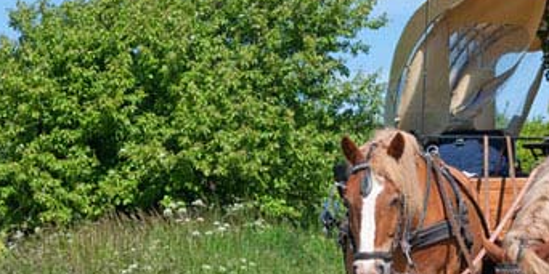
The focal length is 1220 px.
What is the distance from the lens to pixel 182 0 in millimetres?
34916

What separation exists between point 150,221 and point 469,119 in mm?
6406

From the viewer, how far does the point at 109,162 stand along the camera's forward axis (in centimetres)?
2798

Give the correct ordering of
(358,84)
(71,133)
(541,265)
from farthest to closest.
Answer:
(358,84) > (71,133) > (541,265)

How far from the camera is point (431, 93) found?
10737mm

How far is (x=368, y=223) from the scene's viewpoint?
7247mm

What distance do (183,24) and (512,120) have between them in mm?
19799

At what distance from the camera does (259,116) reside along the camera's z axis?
1192 inches

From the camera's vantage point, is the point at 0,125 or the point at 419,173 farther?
the point at 0,125

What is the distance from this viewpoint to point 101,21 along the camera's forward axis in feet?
98.7

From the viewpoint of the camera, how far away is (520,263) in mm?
7126

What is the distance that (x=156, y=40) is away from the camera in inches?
1124

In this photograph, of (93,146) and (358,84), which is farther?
(358,84)

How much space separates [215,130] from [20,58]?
5431mm

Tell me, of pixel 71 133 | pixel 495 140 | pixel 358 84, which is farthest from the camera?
pixel 358 84

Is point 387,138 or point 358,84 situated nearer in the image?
point 387,138

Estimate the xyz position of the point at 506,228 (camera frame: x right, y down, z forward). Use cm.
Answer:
(153, 61, 829)

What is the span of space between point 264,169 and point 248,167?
113cm

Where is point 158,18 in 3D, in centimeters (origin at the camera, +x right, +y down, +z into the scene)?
(-280, -286, 2953)

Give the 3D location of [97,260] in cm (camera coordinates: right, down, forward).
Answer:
(-173, 121, 1185)

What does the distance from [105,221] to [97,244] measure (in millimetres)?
2927

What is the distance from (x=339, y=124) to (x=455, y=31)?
26.1 metres

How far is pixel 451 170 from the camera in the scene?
8445 mm
